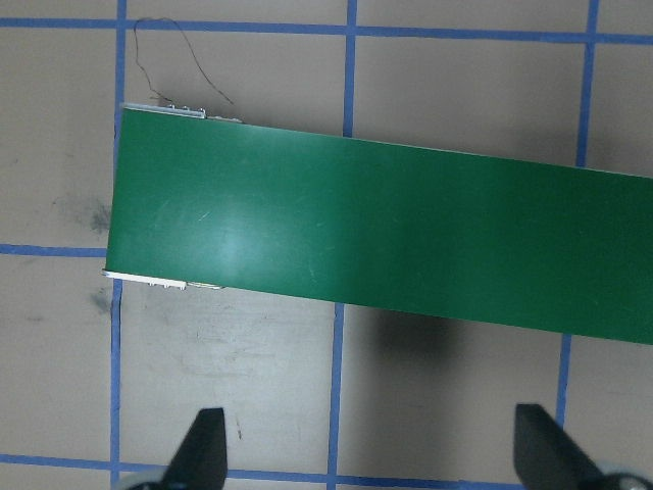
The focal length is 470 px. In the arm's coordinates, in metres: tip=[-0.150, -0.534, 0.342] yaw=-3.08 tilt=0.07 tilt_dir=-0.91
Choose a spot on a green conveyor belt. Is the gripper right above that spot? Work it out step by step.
Green conveyor belt: at (382, 225)
Going straight down, the gripper lands at: (354, 294)
Error right in the picture ~ 0.025 m
Error up in the picture ~ 0.064 m
Picture right, in the arm's axes = (cos(yaw), sin(yaw)) = (cos(-3.08), sin(-3.08)) = (-0.998, -0.062)
Picture up, in the arm's axes = (-sin(yaw), cos(yaw)) = (0.062, -0.998)
Move = error right * picture right + error up * picture up = 0.025 * (-0.998, -0.062) + 0.064 * (0.062, -0.998) = (-0.021, -0.065) m
New position = tip + move = (-0.150, -0.534) + (-0.021, -0.065) = (-0.171, -0.599) m
Length of the move = sqrt((-0.021)**2 + (-0.065)**2) = 0.068 m
Lined up (within 0.02 m)? 0.068 >= 0.02, so no
